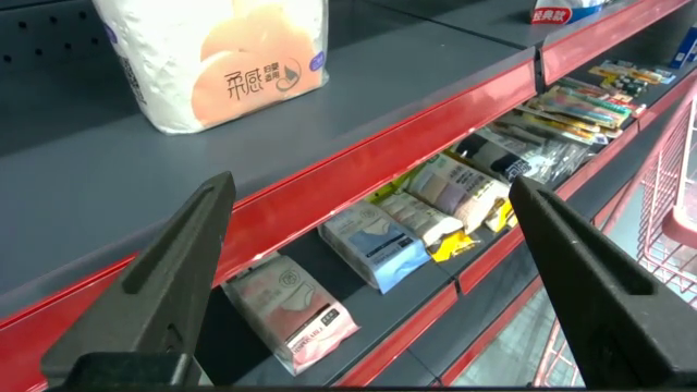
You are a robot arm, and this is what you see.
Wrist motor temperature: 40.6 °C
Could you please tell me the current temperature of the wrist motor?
The wrist motor temperature is 40.6 °C.
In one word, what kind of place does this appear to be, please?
Store
Point (150, 187) and point (420, 267): how much farther off is the second one (cm)?
Looks like 46.3 cm.
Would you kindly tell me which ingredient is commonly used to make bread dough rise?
Yeast
Compute the depth of the shelf at (359, 103) in camera coordinates. Answer in cm.
The depth is 29.9 cm.
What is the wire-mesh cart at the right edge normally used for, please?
Carrying shopping
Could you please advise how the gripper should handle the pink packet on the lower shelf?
Grip it gently by its sides so that the soft packaging isn't crushed or torn.
